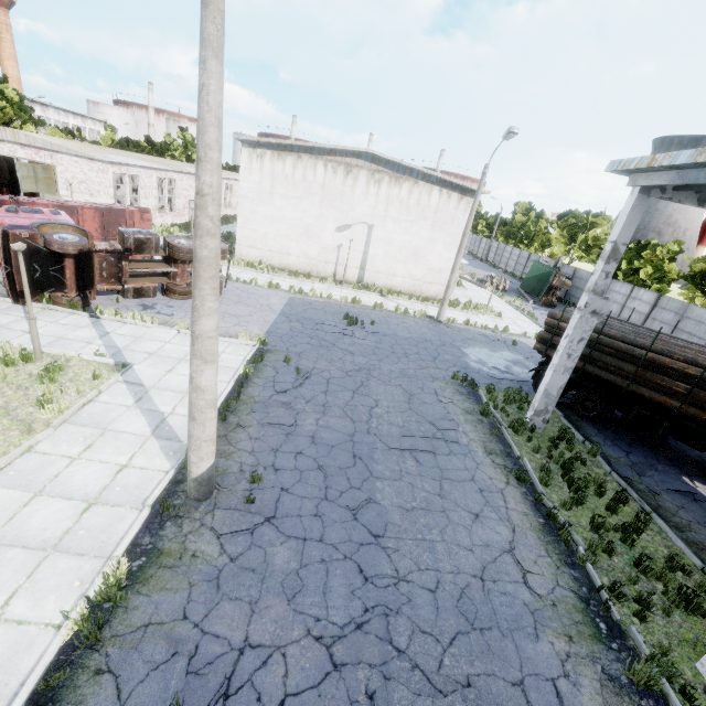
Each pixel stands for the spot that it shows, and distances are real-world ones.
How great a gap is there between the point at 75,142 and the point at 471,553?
3846cm

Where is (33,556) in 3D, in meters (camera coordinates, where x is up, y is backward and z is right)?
(-3.24, -5.62, -5.08)

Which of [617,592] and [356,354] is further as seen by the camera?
[356,354]

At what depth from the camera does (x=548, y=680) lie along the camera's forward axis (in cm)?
544

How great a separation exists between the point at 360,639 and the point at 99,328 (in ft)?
43.0

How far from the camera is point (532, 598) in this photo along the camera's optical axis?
6.61 metres

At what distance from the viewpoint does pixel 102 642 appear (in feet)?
15.8

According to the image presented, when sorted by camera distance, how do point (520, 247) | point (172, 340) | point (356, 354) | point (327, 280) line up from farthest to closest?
1. point (520, 247)
2. point (327, 280)
3. point (356, 354)
4. point (172, 340)

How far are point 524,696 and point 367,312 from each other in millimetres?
17659

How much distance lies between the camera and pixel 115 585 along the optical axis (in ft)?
16.7

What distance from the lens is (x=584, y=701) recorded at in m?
5.26

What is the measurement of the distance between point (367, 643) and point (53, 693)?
13.3 ft

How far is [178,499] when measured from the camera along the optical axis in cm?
707

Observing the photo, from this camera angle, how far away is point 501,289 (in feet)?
122

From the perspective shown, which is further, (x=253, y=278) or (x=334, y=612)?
(x=253, y=278)

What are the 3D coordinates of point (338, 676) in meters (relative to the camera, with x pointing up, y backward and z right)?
(-4.56, -4.97, -0.21)

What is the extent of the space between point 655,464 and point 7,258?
2335 centimetres

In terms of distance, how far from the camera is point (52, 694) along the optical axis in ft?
14.0

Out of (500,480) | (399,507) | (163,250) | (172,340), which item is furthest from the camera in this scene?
(163,250)

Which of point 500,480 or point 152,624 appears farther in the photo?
point 500,480

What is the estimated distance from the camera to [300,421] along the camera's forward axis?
10.1 m

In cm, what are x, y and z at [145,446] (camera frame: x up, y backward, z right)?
(-216, -816, -481)

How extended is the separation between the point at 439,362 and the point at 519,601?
1061cm
